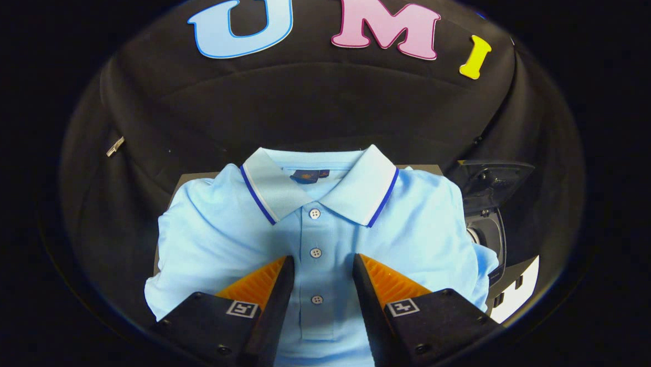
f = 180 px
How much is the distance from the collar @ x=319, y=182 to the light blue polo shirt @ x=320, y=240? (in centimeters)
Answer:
Somewhere around 6.9 centimetres.
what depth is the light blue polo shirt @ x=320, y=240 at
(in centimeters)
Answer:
That's 14.5 centimetres.
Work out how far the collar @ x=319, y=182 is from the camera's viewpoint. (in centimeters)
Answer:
That's 18.5 centimetres.
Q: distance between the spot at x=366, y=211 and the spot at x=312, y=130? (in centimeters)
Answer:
That's roughly 55.4 centimetres.
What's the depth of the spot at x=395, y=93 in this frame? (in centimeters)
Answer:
Maybe 53.1 centimetres.
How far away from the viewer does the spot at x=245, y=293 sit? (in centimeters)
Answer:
7.8 centimetres, roughly.
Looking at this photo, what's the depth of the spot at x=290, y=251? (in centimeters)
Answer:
Roughly 14.0 centimetres.
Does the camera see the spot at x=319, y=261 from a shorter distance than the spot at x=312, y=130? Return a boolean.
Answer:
True
